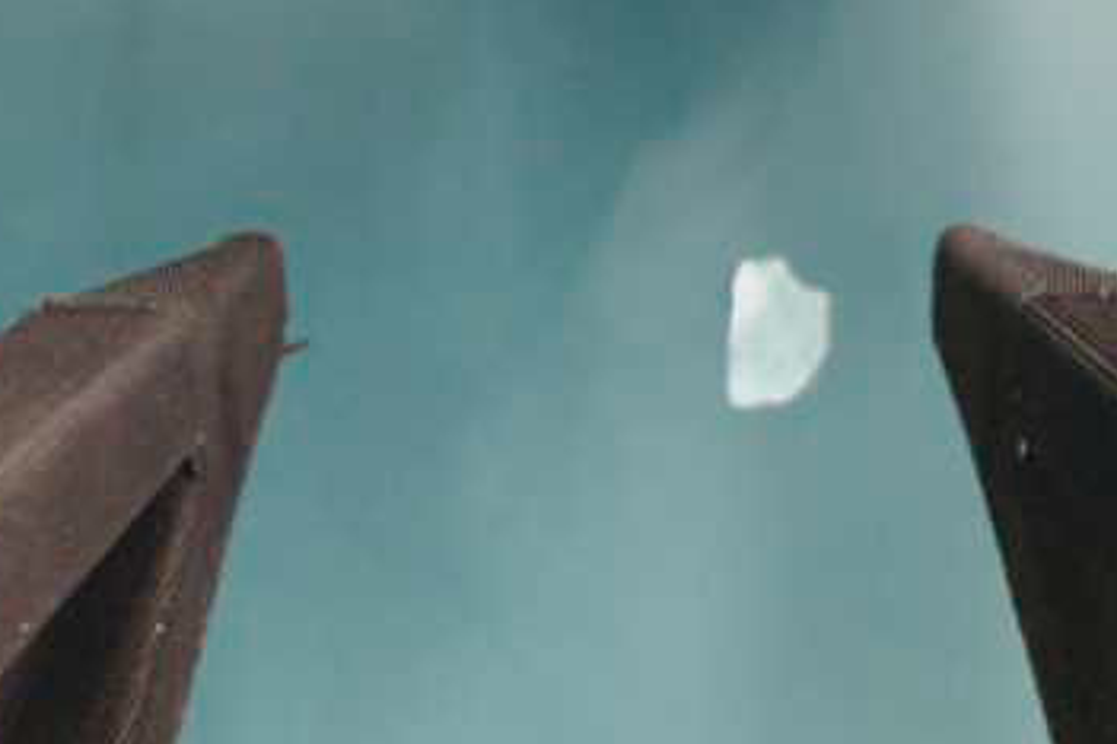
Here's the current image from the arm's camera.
Where along the depth axis is the small pale scrap seen at (781, 319), counting from the camera? Round it.
24 cm.
How long is the small pale scrap seen at (781, 319) at its longest point? Round it.
2 cm.
